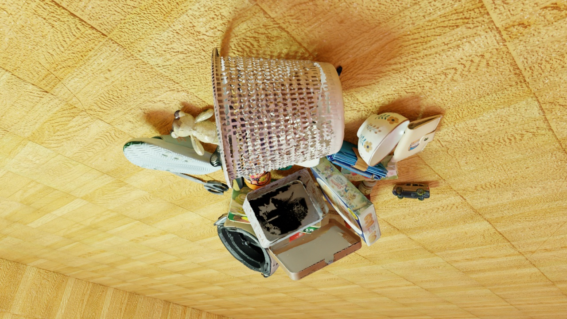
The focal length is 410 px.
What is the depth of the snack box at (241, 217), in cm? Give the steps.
Edge pixels: (230, 200), (319, 227)
Physical span parallel to the image plane ≈ 24.4 cm
Span in the image = √((319 − 230)² + (227 − 200)²) = 93 px
Distance from the camera = focal length × physical span / span in the image = 410 × 24.4 / 93 = 107.6 cm
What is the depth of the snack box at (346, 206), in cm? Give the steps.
Edge pixels: (315, 166), (380, 236)
Physical span parallel to the image plane ≈ 22.5 cm
Span in the image = √((380 − 315)² + (236 − 166)²) = 96 px
Distance from the camera = focal length × physical span / span in the image = 410 × 22.5 / 96 = 96.1 cm
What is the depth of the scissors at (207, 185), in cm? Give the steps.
Edge pixels: (171, 172), (226, 184)
Physical span parallel to the image plane ≈ 15.4 cm
Span in the image = √((226 − 171)² + (184 − 172)²) = 56 px
Distance from the camera = focal length × physical span / span in the image = 410 × 15.4 / 56 = 112.8 cm
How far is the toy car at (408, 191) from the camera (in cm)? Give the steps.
Edge pixels: (392, 189), (429, 192)
Physical span parallel to the image plane ≈ 9.3 cm
Span in the image = √((429 − 392)² + (192 − 189)²) = 37 px
Distance from the camera = focal length × physical span / span in the image = 410 × 9.3 / 37 = 103.1 cm
